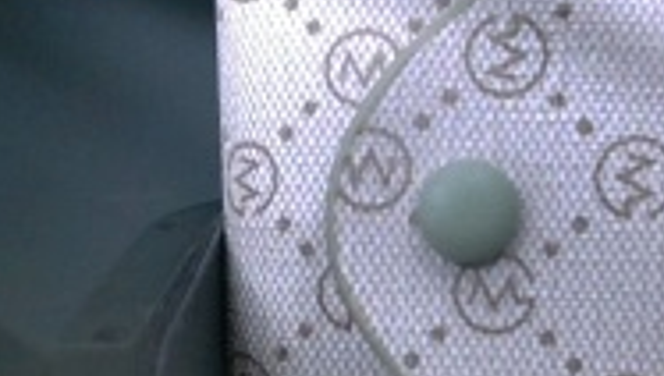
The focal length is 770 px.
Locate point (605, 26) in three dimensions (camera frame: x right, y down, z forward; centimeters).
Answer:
(2.7, -1.6, 7.4)

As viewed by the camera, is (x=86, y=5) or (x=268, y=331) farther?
(x=86, y=5)

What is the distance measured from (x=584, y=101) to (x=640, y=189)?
0.034 feet

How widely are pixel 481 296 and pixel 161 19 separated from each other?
0.09 m

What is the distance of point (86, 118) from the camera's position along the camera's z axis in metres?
0.15

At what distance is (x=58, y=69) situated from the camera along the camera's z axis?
151mm

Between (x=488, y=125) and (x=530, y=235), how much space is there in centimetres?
1.2

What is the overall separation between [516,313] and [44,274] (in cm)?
10.1

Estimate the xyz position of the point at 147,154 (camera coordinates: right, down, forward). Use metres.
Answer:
(-0.033, -0.006, 0.141)

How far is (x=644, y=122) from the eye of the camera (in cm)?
7.4

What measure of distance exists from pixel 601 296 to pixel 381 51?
0.110ft

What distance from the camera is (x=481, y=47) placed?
7.6cm

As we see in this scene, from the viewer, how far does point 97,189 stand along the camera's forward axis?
14.5cm

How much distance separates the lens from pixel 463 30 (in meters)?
0.08

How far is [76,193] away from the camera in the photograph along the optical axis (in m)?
0.15

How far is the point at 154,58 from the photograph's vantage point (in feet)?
0.47

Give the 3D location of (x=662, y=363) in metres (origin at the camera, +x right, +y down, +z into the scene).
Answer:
(0.034, 0.018, 0.075)

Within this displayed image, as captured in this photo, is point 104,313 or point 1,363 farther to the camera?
point 1,363

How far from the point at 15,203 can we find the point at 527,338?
110mm

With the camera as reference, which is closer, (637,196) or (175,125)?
(637,196)

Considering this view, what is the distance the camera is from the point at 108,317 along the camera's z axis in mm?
74
